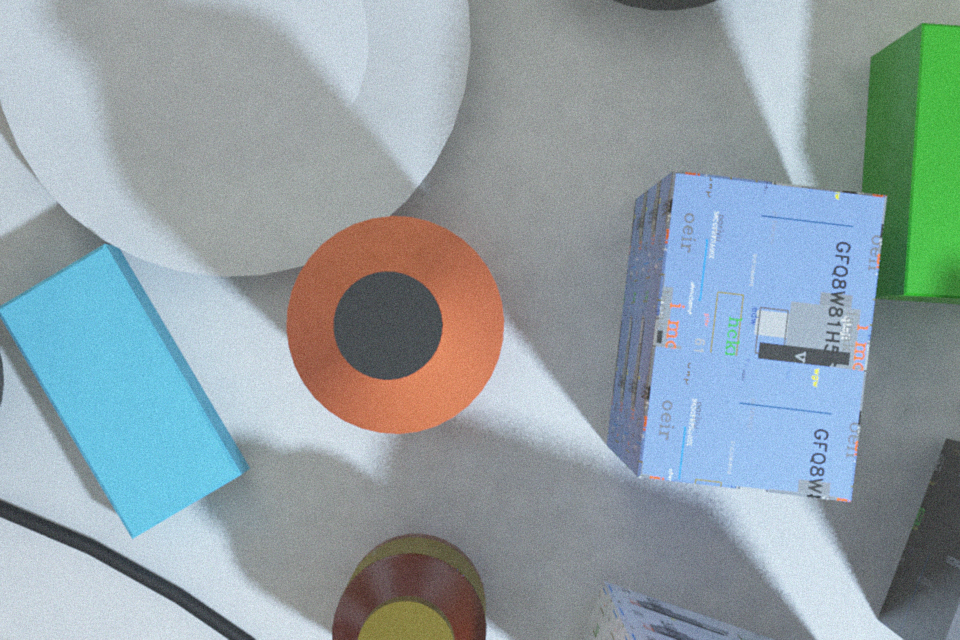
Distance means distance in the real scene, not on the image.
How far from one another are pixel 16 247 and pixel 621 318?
0.713 feet

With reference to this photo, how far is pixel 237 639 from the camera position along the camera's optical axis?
30.77 inches

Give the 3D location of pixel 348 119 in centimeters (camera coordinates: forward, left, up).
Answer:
(78.2, 4.7, 7.1)

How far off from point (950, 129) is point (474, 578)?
8.55 inches

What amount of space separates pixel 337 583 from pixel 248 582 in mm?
32

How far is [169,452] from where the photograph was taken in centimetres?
75.5

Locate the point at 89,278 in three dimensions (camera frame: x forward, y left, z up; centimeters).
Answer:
(75.5, 13.4, 1.4)

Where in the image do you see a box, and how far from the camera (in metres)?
[746,334], 0.631 metres

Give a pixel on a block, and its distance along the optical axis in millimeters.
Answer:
(123,389), 755 millimeters

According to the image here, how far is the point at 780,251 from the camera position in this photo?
63.1 cm

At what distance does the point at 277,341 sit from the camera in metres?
0.79

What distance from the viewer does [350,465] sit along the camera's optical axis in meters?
0.79

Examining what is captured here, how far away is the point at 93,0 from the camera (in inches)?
30.72

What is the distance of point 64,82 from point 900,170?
0.29m

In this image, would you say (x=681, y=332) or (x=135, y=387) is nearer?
(x=681, y=332)

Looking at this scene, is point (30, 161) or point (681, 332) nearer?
point (681, 332)

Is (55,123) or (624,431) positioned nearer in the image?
(624,431)

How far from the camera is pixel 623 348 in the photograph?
2.481ft

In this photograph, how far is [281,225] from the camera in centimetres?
77.3
